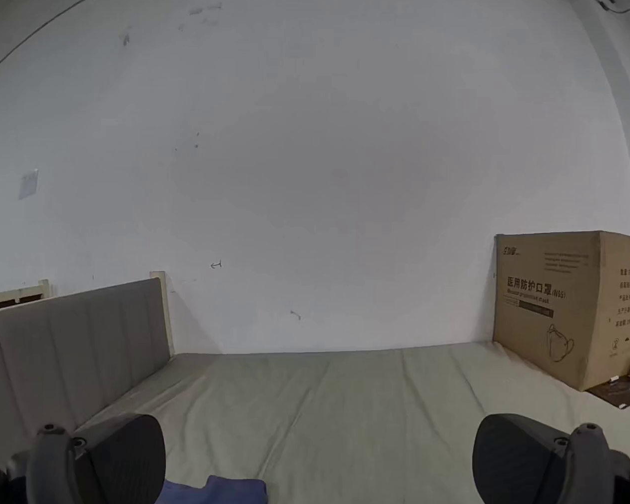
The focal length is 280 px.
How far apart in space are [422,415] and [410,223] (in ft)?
2.519

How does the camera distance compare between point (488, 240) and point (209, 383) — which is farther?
point (488, 240)

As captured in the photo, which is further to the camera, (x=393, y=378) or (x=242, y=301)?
(x=242, y=301)

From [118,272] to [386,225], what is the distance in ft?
4.129

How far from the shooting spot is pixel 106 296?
739 mm

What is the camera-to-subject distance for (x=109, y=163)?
116.7cm

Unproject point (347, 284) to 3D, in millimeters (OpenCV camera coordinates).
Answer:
(135, 132, 1150)

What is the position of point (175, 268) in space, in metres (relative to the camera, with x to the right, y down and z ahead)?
(-0.618, 0.061, 1.161)

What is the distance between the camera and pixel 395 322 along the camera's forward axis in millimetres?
1146

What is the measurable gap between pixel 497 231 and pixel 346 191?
721 millimetres

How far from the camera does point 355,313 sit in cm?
114.9

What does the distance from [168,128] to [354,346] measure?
4.313ft

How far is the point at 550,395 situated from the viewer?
0.563 metres

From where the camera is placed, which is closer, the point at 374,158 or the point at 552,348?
the point at 552,348

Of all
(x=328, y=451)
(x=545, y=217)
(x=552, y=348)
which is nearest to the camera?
(x=328, y=451)

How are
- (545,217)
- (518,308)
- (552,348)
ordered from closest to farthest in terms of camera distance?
1. (552,348)
2. (518,308)
3. (545,217)

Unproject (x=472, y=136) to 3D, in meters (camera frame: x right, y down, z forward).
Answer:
(0.722, -0.555, 1.132)

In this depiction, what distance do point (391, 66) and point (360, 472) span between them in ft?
4.955

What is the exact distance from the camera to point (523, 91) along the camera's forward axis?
3.636ft

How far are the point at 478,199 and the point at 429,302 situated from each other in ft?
1.721

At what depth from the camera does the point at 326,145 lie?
1149mm

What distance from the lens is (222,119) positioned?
115.6 centimetres

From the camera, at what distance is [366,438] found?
0.533m
